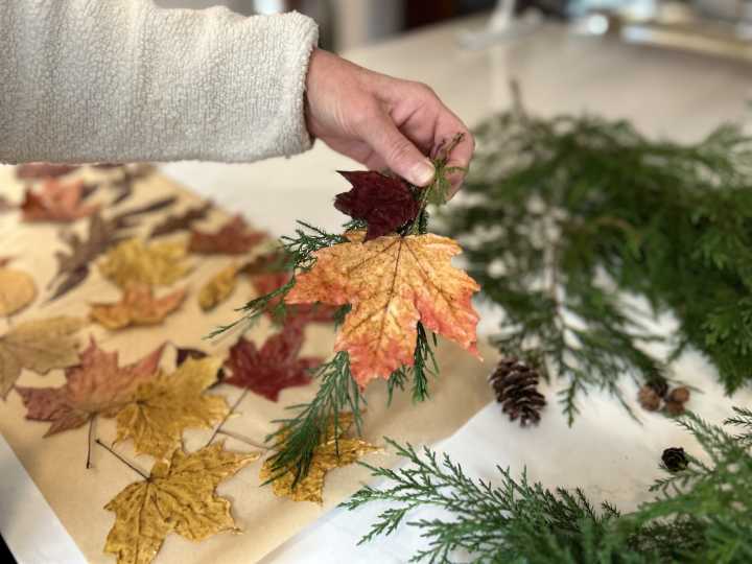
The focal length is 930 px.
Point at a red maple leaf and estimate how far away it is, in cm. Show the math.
Location: (271, 363)
Opposite edges: (225, 378), (320, 358)
Size in the image = √((320 − 225)² + (378 − 358)²) = 97 px
Actual size ≈ 7.0 cm
Distance = focal length × actual size / size in the image = 930 × 7.0 / 97 = 67.1 cm
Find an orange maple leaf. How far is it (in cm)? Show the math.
Location: (392, 298)
Opposite edges: (287, 294), (471, 304)
Size in the image = √((471 − 287)² + (304 − 294)²) = 184 px
Actual size ≈ 10.5 cm
Distance = focal length × actual size / size in the image = 930 × 10.5 / 184 = 53.1 cm
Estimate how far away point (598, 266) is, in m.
0.802
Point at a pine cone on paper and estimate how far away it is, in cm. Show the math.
Location: (518, 391)
Opposite edges: (503, 359), (533, 423)
Size in the image = √((533 − 503)² + (423 − 359)²) = 71 px
Actual size ≈ 4.7 cm
Distance = focal length × actual size / size in the image = 930 × 4.7 / 71 = 61.6 cm
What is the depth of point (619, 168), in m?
0.858
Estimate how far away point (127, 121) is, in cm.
63.0
